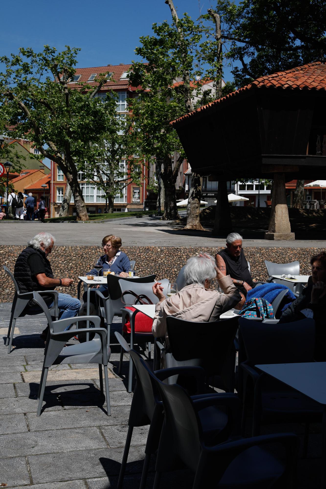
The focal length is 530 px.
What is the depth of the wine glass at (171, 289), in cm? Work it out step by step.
Edges: (175, 283), (169, 297)
Actual size ≈ 15.9 cm
Apparent size = √((175 - 169)² + (297 - 283)²) = 15 px
Distance = focal length × actual size / apparent size = 530 × 15.9 / 15 = 561.8 cm
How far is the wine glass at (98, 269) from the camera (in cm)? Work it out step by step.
Edges: (98, 264), (97, 284)
Actual size ≈ 31.8 cm
Apparent size = √((98 - 97)² + (284 - 264)²) = 20 px
Distance = focal length × actual size / apparent size = 530 × 31.8 / 20 = 842.7 cm
